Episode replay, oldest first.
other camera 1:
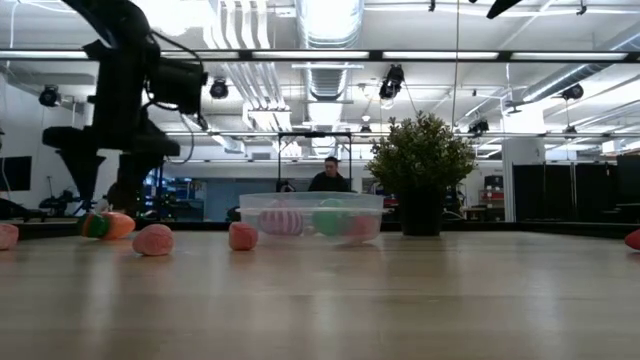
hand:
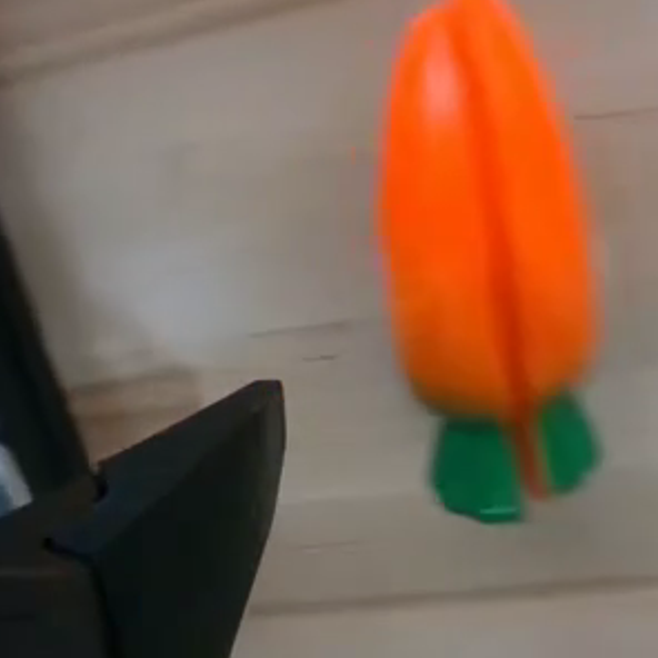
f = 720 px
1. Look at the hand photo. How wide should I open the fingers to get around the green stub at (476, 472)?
0.017 m
